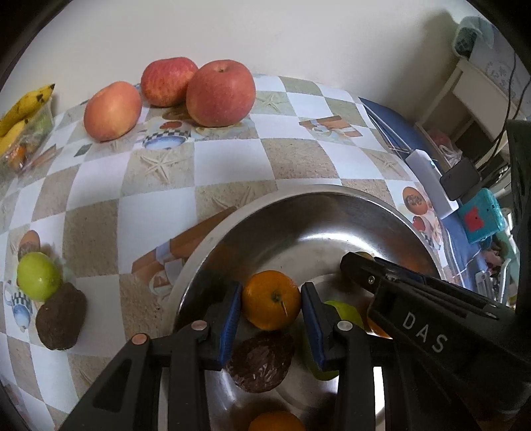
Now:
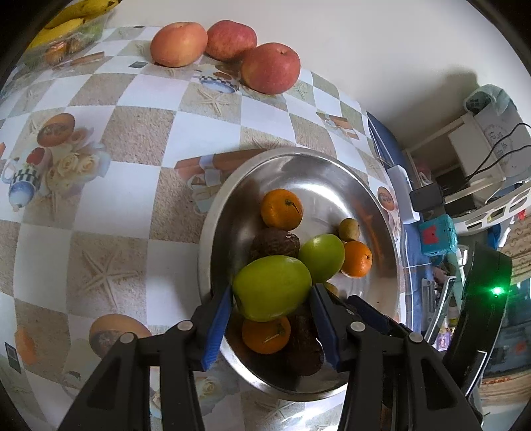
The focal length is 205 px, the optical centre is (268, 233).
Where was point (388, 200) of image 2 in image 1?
[418, 201]
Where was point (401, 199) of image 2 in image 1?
[432, 190]
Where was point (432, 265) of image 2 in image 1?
[482, 250]
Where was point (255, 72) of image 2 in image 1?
[198, 107]
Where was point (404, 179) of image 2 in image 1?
[428, 164]
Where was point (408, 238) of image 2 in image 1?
[451, 237]
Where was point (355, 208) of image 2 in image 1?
[378, 237]
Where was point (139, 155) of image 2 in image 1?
[97, 265]
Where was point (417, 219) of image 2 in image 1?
[456, 208]
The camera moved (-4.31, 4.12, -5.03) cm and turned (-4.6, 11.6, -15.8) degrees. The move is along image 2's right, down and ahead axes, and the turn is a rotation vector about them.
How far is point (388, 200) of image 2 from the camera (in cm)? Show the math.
In image 1: (418, 201)
Lens distortion: too large to triangulate
Estimated depth ≈ 28.3 cm
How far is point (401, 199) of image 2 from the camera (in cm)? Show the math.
In image 1: (432, 190)
Lens distortion: too large to triangulate
Estimated depth ≈ 31.7 cm
